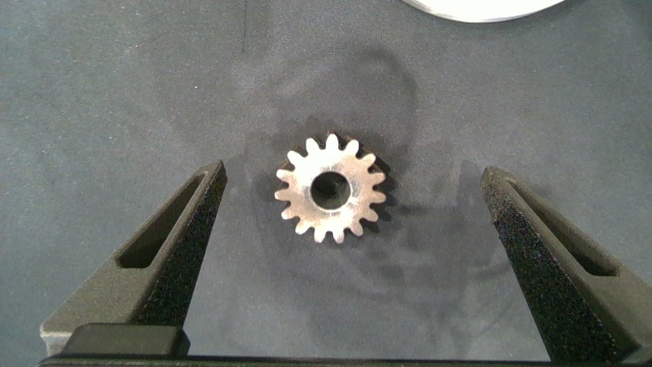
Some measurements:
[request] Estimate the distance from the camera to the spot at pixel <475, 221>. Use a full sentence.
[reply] Relative to the camera, the spot at pixel <475, 221> sits at a depth of 158 mm.
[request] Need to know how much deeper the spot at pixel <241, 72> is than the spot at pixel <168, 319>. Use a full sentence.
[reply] The spot at pixel <241, 72> sits deeper in the scene than the spot at pixel <168, 319>, by 59 mm.
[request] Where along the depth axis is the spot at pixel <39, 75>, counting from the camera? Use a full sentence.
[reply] The photo places the spot at pixel <39, 75> at a depth of 137 mm.
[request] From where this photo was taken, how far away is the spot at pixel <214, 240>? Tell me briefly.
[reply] The depth of the spot at pixel <214, 240> is 156 mm.
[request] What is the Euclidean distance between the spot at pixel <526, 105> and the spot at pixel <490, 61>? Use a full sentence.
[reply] The estimated distance from the spot at pixel <490, 61> to the spot at pixel <526, 105> is 26 mm.
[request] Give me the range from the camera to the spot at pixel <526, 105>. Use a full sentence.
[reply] The distance from the camera to the spot at pixel <526, 105> comes out to 147 mm.
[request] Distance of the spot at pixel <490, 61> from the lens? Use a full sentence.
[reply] The spot at pixel <490, 61> is at a depth of 142 mm.
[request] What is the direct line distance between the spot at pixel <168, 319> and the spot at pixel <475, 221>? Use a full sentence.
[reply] The estimated distance from the spot at pixel <475, 221> to the spot at pixel <168, 319> is 135 mm.
